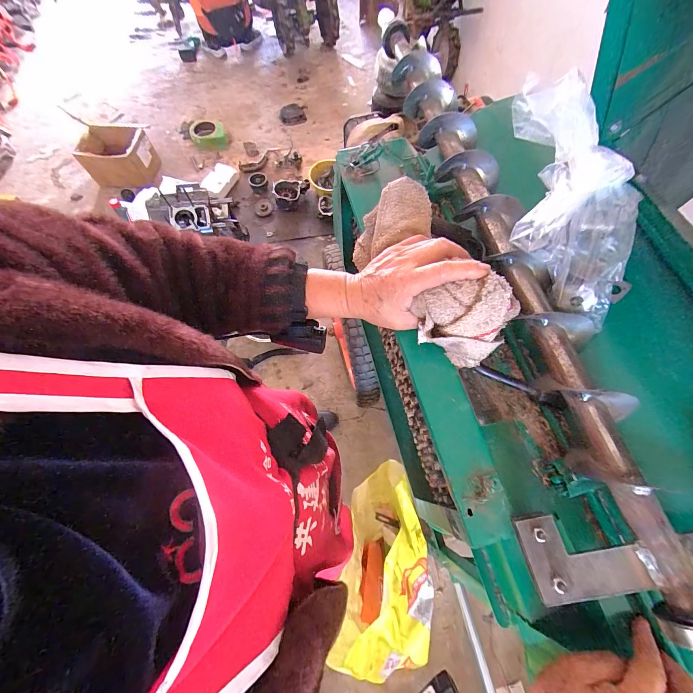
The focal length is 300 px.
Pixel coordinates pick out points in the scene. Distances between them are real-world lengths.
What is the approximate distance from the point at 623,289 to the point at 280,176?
2109mm

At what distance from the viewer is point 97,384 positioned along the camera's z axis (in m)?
0.164

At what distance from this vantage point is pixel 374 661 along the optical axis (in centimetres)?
63.6

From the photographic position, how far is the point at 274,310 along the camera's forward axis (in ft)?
1.114

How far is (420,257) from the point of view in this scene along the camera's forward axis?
1.042ft

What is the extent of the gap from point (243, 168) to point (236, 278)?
2114 millimetres

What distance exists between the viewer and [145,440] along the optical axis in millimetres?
174

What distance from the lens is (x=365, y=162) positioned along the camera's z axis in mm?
459

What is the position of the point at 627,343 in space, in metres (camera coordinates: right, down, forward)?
(0.302, -0.003, 0.325)

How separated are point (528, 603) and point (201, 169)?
2.493 m

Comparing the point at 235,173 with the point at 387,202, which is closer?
the point at 387,202

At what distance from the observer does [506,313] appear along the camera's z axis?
301 millimetres

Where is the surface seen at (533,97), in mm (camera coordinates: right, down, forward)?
(163, -218, 265)

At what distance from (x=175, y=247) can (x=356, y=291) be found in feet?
0.632

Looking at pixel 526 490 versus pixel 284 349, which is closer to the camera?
pixel 526 490

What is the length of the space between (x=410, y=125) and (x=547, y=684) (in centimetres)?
104.9

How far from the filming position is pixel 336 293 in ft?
1.158

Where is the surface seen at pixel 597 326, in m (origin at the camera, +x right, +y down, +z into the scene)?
(0.263, -0.021, 0.318)

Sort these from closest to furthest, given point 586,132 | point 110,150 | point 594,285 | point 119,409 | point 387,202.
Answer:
point 119,409, point 586,132, point 594,285, point 387,202, point 110,150

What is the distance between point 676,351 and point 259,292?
1.425 ft

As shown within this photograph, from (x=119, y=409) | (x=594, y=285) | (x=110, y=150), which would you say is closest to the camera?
(x=119, y=409)

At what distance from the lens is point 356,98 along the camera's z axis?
7.405 feet

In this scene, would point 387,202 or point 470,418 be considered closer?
point 470,418
